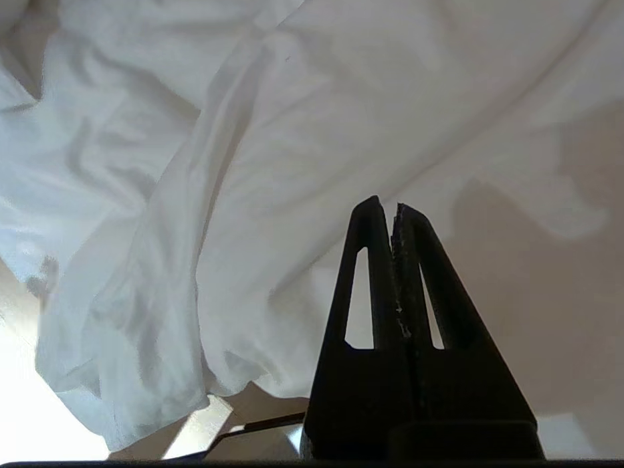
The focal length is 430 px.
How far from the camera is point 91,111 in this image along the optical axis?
352 millimetres

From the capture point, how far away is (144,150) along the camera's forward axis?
0.312 metres

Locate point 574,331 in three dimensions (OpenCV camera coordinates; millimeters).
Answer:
(109, 41, 168)

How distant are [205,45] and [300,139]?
151 millimetres

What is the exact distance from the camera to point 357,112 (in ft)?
0.690

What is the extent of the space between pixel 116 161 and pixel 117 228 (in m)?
0.048

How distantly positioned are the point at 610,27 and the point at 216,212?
227mm

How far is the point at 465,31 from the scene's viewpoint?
0.204 metres

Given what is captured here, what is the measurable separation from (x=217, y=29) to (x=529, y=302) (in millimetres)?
278

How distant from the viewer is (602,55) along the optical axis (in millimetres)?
206

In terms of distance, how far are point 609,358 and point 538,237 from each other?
0.208 ft

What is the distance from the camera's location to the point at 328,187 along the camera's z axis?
0.682 ft

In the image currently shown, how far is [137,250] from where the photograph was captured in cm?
27.8

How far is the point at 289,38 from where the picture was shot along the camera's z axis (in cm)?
23.2

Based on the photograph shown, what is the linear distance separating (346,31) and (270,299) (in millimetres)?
139

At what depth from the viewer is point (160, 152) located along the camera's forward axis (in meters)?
0.305

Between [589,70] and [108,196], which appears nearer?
[589,70]

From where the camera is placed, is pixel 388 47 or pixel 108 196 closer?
pixel 388 47

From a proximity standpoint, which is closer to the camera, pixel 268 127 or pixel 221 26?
pixel 268 127

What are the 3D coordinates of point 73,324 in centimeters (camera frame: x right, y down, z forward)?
(-18.0, 6.9, 35.0)

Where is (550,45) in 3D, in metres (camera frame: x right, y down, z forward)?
(0.119, -0.095, 0.205)
